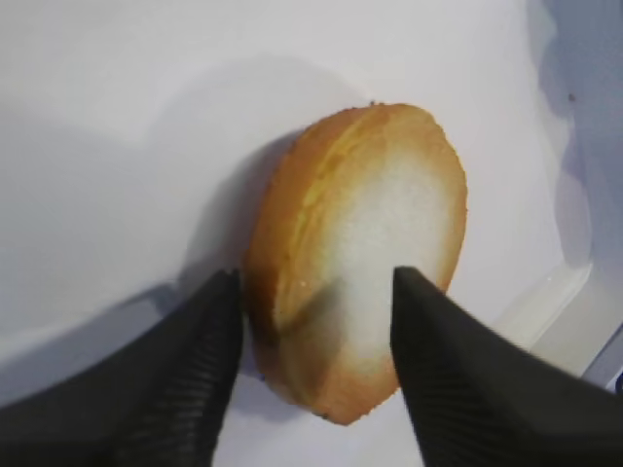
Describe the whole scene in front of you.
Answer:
A round, bread-like item with a golden-brown edge and a pale, flat face sits on a light surface. Two dark gripper fingers reach in from the bottom of the view, close to it. A pale object and a bluish-grey area are partly visible along the right side.
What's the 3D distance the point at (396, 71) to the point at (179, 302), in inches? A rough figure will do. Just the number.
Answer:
4
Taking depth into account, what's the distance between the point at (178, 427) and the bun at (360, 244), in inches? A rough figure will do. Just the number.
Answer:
3
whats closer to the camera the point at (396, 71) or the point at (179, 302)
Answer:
point at (179, 302)
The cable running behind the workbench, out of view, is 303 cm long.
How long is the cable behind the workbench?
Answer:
303 cm
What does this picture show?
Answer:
It shows a piece of bread-like food with a browned rim and a pale face on a light surface, with two dark gripper fingers near it.
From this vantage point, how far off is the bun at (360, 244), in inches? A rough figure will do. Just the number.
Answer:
5
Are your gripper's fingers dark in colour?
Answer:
Yes, the gripper's fingers are dark.
